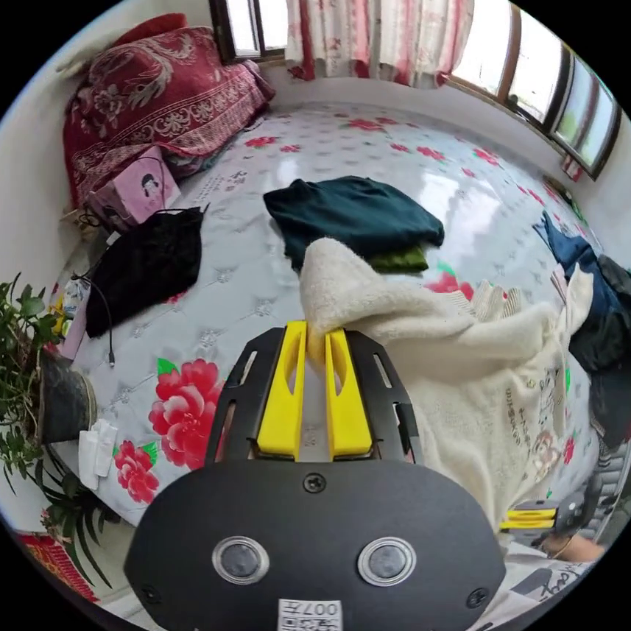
### Which is nearer in depth, the flowered bed cover seen at (206, 309) or point (250, 164)?
[A] point (250, 164)
[B] the flowered bed cover seen at (206, 309)
[B]

### How far is point (256, 290) from where the picture was taken?
[A] 64.0 in
[B] 7.1 in
[C] 30.7 in
[D] 14.7 in
[D]

### Could you estimate how far point (416, 274) is from the camera?
[A] 9.9 in
[B] 14.9 in
[B]

### How much distance separates the camera from the dark green folded garment seen at (354, 213)?
[A] 32.6 in
[B] 15.2 in
[C] 7.1 in
[B]

### Estimate how far from the lens point (275, 214) is.
[A] 29.2 in
[B] 16.4 in
[B]

### distance from camera to point (353, 194)?
[A] 5.7 in
[B] 3.3 in
[C] 9.8 in
[D] 17.0 in
[D]

### What's the camera's distance to point (314, 434)?
[A] 10.7 in
[B] 16.8 in
[A]

